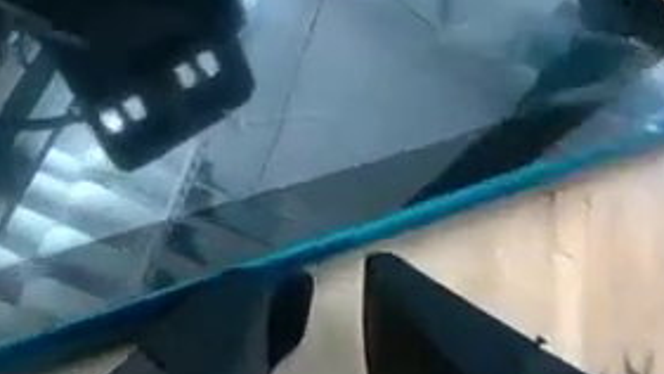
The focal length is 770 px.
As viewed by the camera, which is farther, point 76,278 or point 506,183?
point 506,183

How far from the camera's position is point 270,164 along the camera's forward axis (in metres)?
0.12

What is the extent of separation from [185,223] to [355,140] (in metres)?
0.04

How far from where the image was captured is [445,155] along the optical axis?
0.14 meters

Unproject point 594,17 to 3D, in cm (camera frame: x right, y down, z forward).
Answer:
(5.8, -3.8, 17.7)

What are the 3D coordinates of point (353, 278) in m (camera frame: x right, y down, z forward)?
(0.003, 0.014, 0.121)

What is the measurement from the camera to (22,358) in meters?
0.10

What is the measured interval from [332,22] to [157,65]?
0.04 meters

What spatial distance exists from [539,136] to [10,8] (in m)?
0.10

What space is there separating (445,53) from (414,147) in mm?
25

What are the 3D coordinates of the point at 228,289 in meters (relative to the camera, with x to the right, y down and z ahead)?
(-0.013, 0.012, 0.090)

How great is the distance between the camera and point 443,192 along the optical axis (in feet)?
0.44

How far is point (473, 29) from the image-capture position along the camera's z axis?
0.16 metres

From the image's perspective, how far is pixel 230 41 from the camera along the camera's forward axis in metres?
0.13

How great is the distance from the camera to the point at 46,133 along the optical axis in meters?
0.11

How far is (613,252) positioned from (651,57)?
0.06m

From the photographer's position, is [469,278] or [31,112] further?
[469,278]

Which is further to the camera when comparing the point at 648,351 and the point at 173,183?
the point at 648,351

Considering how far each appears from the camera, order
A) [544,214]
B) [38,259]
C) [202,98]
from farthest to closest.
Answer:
1. [544,214]
2. [202,98]
3. [38,259]

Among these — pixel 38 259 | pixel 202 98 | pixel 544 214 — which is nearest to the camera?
pixel 38 259

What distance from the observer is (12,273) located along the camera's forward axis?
9.7 cm

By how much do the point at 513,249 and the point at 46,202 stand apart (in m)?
0.08

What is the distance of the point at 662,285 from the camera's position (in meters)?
0.15
